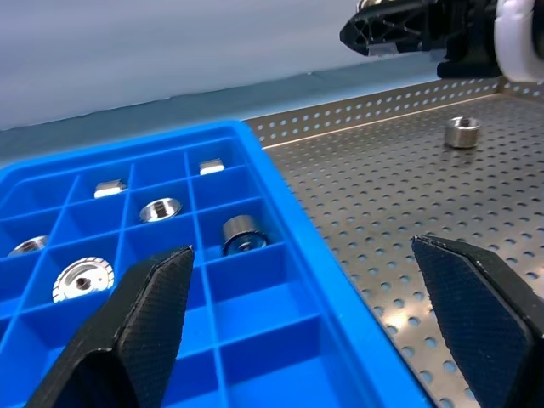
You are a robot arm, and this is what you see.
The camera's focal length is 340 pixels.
The spot at pixel (295, 212) appears at a camera distance of 20.1 cm.
A string stretched from the spot at pixel (84, 280) to the spot at pixel (373, 272) would measure 20.6 cm.
Looking at the spot at pixel (483, 199) and the spot at pixel (84, 280), the one further back is the spot at pixel (483, 199).
The spot at pixel (213, 144) lies at roughly 31.3 cm from the camera.
The range from the camera to the spot at pixel (447, 240) is 9.1 cm.
Relative to the camera, the spot at pixel (373, 272) sits at a depth of 26.6 cm.
